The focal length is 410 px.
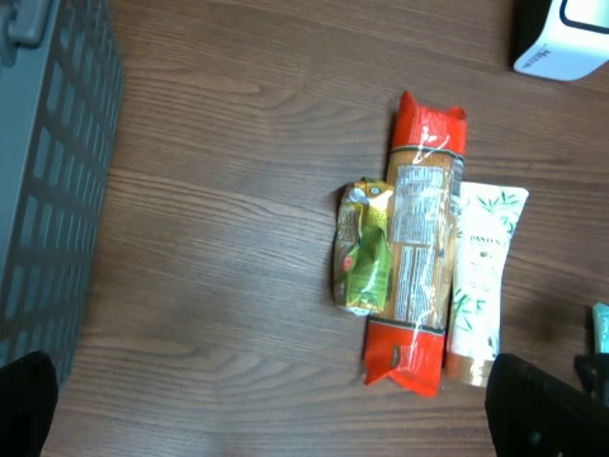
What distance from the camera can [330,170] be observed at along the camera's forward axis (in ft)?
1.498

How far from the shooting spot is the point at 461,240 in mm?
446

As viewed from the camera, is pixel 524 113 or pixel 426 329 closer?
pixel 426 329

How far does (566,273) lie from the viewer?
0.499 m

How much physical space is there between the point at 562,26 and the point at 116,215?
50.5 centimetres

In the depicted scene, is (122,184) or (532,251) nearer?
(122,184)

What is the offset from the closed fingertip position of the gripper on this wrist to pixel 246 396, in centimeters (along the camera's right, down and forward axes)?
(-5.0, 13.9, 32.3)

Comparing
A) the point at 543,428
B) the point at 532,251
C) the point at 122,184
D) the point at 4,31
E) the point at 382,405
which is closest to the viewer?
the point at 543,428

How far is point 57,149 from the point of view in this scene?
21.3 cm

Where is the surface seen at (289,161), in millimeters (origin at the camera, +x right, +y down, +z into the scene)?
(-17, -72, 449)

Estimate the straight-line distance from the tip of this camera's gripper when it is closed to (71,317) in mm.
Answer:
294

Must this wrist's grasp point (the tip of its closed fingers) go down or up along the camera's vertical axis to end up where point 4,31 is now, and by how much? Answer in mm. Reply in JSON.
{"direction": "up", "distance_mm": 112}

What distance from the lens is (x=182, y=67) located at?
0.435 m

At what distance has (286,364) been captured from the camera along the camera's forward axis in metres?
0.428

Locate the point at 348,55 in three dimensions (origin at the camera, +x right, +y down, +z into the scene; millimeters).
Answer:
(48, -197, 474)

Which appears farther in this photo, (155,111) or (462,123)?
(462,123)

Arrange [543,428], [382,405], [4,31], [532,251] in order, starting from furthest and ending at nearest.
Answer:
1. [532,251]
2. [382,405]
3. [4,31]
4. [543,428]

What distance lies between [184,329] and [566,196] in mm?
461

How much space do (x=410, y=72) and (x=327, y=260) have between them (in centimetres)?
23.8

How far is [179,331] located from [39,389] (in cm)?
33.9

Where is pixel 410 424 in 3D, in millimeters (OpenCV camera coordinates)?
(111, 209, 448)

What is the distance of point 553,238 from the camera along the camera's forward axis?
50.1 centimetres

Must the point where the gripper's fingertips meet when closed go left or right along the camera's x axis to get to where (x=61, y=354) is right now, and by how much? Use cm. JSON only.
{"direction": "left", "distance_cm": 17.8}

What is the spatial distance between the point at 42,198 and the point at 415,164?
34.4 cm

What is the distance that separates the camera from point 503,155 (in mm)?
499

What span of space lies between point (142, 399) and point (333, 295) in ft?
0.726

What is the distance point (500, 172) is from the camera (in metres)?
0.496
